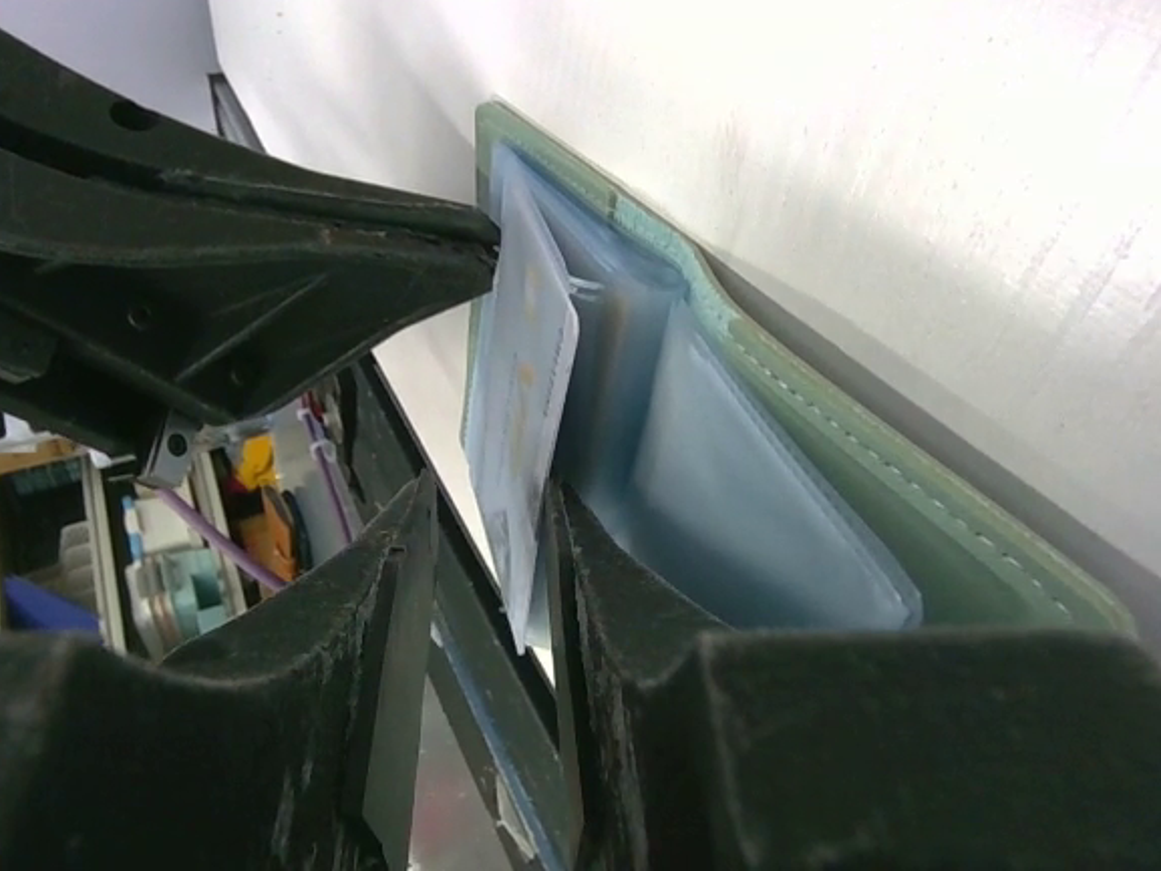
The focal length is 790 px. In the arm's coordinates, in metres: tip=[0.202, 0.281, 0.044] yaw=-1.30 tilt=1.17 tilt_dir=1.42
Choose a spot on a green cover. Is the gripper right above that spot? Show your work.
Green cover: at (980, 568)
Going straight down, the gripper lands at: (536, 484)
Error right in the picture ≈ 0.074 m
Error up in the picture ≈ 0.027 m, ignoring height (the point only appears below the landing spot because of the viewpoint)
Picture right, in the arm's axes = (cos(yaw), sin(yaw)) = (cos(-1.30), sin(-1.30)) = (0.267, -0.964)
Picture up, in the arm's axes = (-sin(yaw), cos(yaw)) = (0.964, 0.267)
Move = error right * picture right + error up * picture up = 0.074 * (0.267, -0.964) + 0.027 * (0.964, 0.267) = (0.046, -0.064) m
Target = tip + move = (0.202, 0.281) + (0.046, -0.064) = (0.248, 0.217) m
Distance to move = sqrt(0.046^2 + (-0.064)^2) = 0.079 m
Lined up (within 0.02 m)? 0.079 >= 0.02, so no
